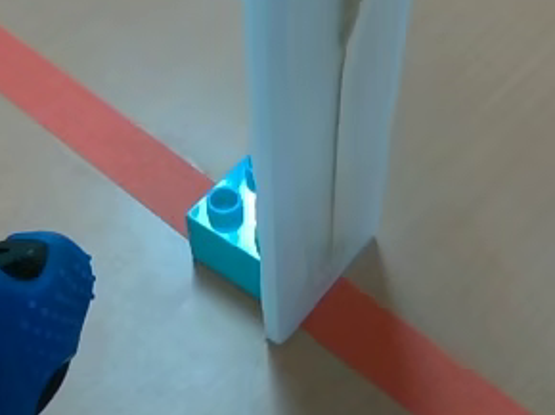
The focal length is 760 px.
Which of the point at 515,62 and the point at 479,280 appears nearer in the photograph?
the point at 479,280

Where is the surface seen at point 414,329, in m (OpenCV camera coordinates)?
(0.036, 0.032, 0.194)

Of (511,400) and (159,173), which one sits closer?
(511,400)

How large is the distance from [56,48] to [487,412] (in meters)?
0.177

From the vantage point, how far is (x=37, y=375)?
102mm

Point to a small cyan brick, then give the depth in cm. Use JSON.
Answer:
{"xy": [224, 224], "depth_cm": 19.3}

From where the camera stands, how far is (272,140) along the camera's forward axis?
13.6 cm

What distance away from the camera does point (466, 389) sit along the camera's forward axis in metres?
0.184

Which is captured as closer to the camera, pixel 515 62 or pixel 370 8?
pixel 370 8

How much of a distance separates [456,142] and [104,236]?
4.23 inches

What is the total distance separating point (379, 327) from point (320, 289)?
18 millimetres

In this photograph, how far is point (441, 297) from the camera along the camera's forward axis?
199 mm

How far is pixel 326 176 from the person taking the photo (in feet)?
0.547

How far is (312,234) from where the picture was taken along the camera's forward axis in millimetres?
176

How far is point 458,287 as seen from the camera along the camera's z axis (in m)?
0.201

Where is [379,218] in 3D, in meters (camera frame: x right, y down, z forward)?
(0.029, 0.003, 0.213)

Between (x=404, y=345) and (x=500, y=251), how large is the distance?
0.040 metres

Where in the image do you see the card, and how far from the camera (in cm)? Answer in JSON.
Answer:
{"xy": [333, 44], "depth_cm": 13.9}

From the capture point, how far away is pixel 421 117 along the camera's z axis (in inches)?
9.19
